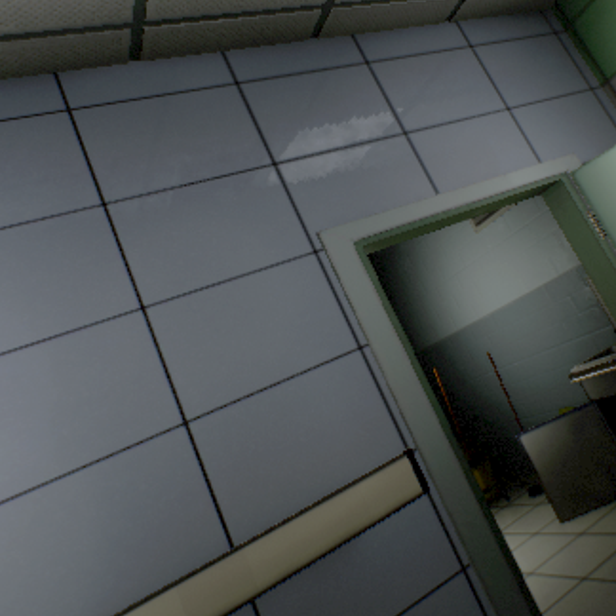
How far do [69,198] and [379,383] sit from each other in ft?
5.06

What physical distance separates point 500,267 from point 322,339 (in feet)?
10.4

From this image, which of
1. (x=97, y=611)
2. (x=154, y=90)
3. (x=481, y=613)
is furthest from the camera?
(x=154, y=90)

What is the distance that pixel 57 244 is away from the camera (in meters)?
2.50

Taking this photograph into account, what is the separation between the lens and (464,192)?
3.21m

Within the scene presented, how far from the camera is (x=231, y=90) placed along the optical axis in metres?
2.98

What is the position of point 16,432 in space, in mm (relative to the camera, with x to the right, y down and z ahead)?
(-1011, 413, 2274)

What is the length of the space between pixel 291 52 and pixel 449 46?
1085 mm

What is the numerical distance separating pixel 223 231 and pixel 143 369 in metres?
0.69

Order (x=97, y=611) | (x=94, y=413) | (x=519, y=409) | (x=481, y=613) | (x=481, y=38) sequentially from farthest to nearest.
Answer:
(x=519, y=409) > (x=481, y=38) > (x=481, y=613) > (x=94, y=413) > (x=97, y=611)

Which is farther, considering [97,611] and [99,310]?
[99,310]

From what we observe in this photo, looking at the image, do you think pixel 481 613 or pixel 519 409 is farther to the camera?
pixel 519 409

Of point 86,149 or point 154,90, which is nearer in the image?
point 86,149

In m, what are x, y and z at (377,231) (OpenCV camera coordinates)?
(0.35, -0.39, 2.96)

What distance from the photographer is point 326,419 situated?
2626mm

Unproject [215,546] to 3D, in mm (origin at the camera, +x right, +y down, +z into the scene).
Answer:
(-324, 839, 2362)

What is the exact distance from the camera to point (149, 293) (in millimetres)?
2557

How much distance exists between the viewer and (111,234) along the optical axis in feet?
8.46

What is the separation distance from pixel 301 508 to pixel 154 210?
1.37m

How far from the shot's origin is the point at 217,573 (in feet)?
7.49

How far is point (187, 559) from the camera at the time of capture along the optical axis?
2323 mm

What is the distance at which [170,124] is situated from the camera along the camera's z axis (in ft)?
9.25

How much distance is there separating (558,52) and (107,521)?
3831mm
